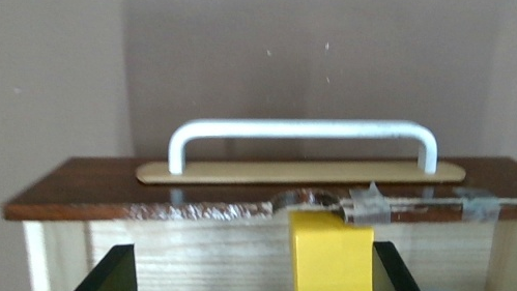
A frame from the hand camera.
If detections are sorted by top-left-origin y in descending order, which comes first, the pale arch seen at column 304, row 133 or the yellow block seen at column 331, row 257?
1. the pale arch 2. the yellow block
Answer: 2
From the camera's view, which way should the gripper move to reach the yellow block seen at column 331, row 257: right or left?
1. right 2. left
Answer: 1
